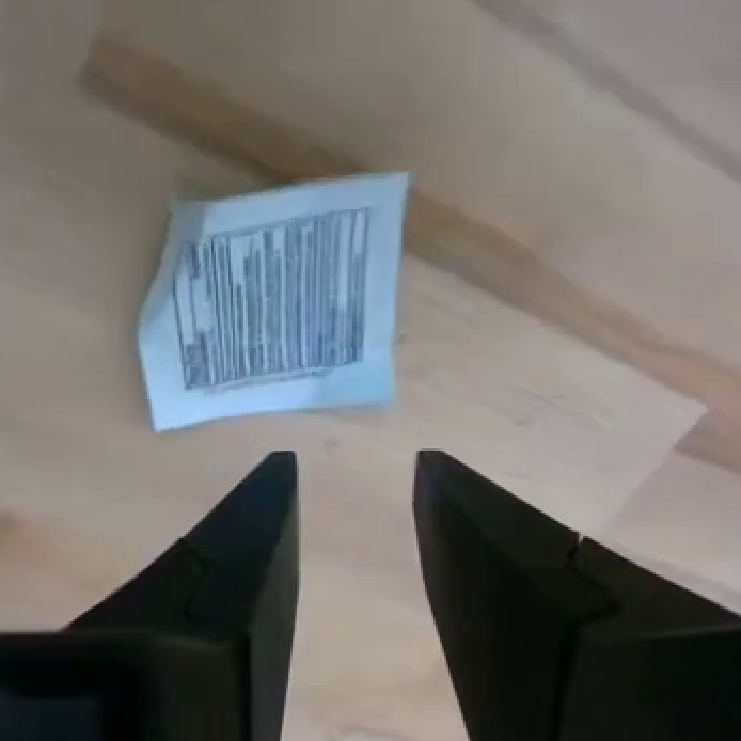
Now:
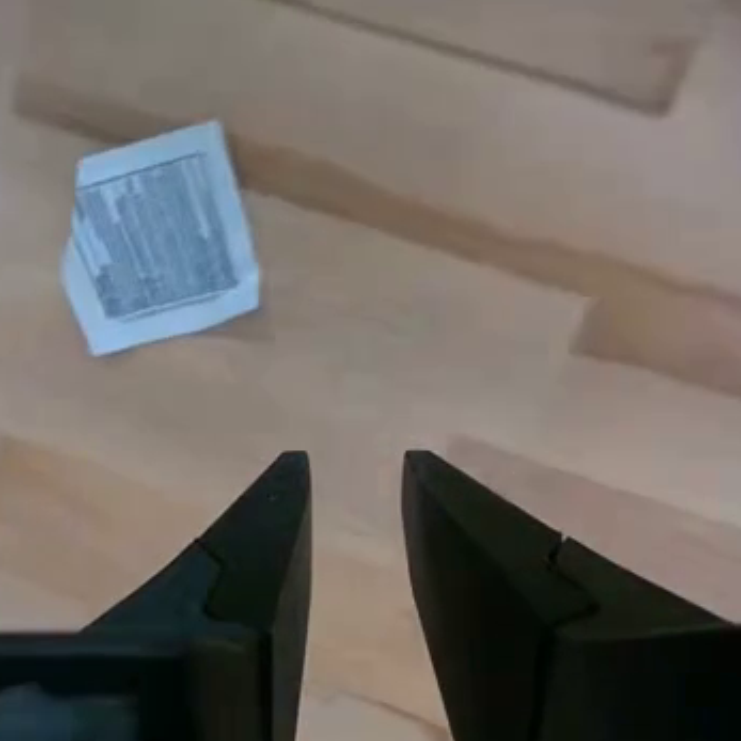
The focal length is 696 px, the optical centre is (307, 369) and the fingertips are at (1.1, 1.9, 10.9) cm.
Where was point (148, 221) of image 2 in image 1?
[277, 281]
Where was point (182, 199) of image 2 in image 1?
[327, 260]
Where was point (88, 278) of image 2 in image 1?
[177, 343]
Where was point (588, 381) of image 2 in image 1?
[677, 478]
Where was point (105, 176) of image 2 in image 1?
[242, 224]
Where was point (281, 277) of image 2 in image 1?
[413, 357]
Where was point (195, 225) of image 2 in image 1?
[332, 291]
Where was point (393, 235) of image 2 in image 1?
[553, 327]
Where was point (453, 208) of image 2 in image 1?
[622, 305]
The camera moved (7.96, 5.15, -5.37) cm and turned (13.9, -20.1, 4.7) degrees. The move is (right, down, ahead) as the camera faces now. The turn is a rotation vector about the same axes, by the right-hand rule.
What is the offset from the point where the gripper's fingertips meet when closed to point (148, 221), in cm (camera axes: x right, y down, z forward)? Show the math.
Match in image 1: (277, 281)
Lens distortion: small
With the camera's turn undone = (277, 281) rotated by (-13.9, 20.1, -4.7) degrees = (529, 445)
Shift in x = 529 - 148 = 381 px
Pixels from centre = 529 - 307 = 222 px
Depth = (focal length × move right - pixels from centre × move ahead) / shift = (696 × 7.96 - 222 × (-5.37)) / 381 = (5540.16 - (-1192.14)) / 381 = 6732.3 / 381 = 17.7 cm
Right of the camera = (x - centre x) × depth / focal length = (148 - 307) × 17.7 / 696 = -4.0 cm
Down from the camera = (y - centre y) × depth / focal length = (221 - 369) × 17.7 / 696 = -3.8 cm
From the fingertips = (right, down, depth) - fingertips = (-4.0, -3.8, 17.7) - (1.1, 1.9, 10.9) = (-5.1, -5.7, 6.8) cm
Between the fingers? no
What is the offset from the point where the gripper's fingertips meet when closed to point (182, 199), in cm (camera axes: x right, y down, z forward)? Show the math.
Match in image 1: (327, 260)
Lens distortion: small
With the camera's turn undone = (327, 260) rotated by (-13.9, 20.1, -4.7) degrees = (581, 418)
Shift in x = 581 - 182 = 399 px
Pixels from centre = 581 - 307 = 274 px
Depth = (focal length × move right - pixels from centre × move ahead) / shift = (696 × 7.96 - 274 × (-5.37)) / 399 = (5540.16 - (-1471.38)) / 399 = 7011.54 / 399 = 17.6 cm
Right of the camera = (x - centre x) × depth / focal length = (182 - 307) × 17.6 / 696 = -3.2 cm
Down from the camera = (y - centre y) × depth / focal length = (199 - 369) × 17.6 / 696 = -4.3 cm
From the fingertips = (right, down, depth) - fingertips = (-3.2, -4.3, 17.6) - (1.1, 1.9, 10.9) = (-4.3, -6.2, 6.7) cm
Between the fingers? no
